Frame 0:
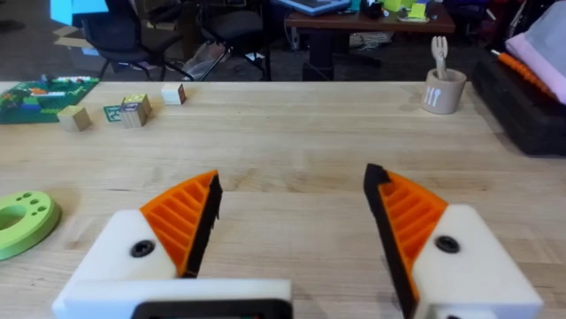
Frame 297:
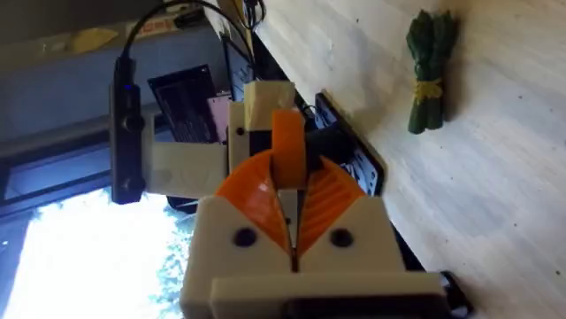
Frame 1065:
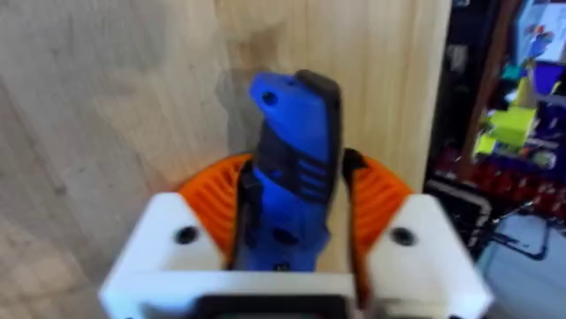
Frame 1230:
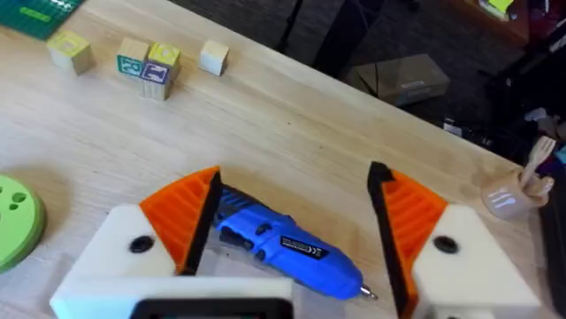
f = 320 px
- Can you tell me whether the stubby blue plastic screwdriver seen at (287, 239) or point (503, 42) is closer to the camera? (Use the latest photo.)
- The stubby blue plastic screwdriver seen at (287, 239), it seems.
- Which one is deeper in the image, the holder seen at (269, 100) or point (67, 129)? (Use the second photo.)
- I'd go with point (67, 129).
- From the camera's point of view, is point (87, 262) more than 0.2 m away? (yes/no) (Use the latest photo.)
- No.
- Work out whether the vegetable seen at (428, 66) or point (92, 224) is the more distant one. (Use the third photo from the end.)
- Point (92, 224) is farther.
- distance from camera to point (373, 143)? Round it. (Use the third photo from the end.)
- Roughly 0.44 m.
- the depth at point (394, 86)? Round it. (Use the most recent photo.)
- Roughly 1.77 m from the viewpoint.
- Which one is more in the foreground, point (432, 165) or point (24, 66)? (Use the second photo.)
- Point (432, 165) sits closer.
